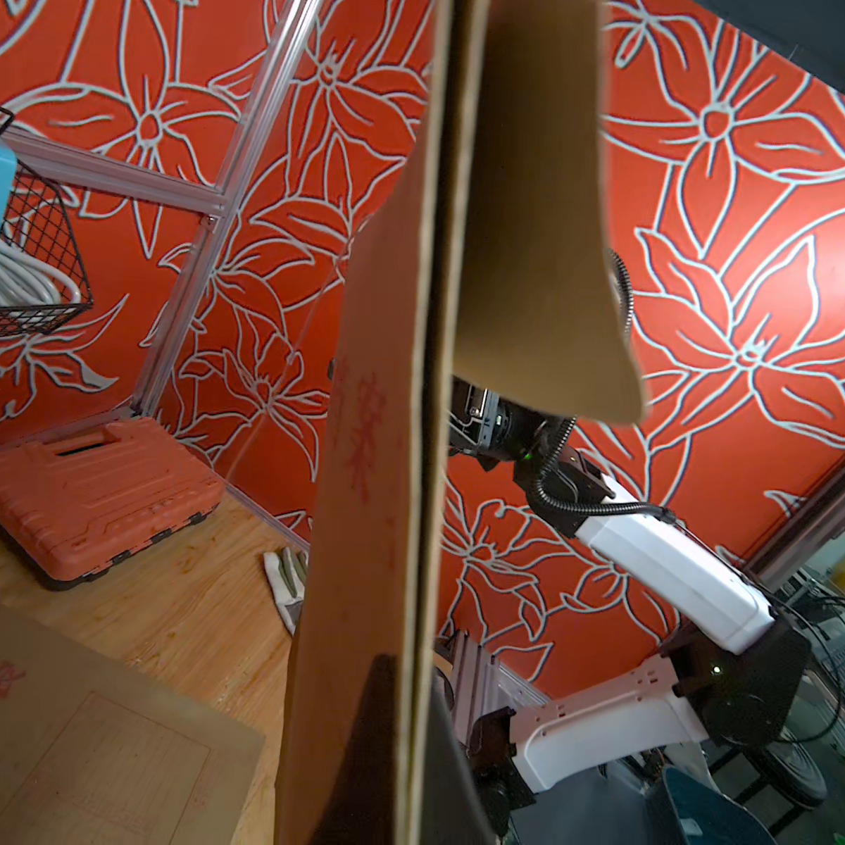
Width of the orange tool case seen at 86,497 greater than 20 inches?
[A] No [B] Yes
[A]
What's the distance to the orange tool case seen at 86,497 from the camera position?
[A] 7.0 inches [B] 43.6 inches [C] 12.8 inches [D] 23.7 inches
[D]
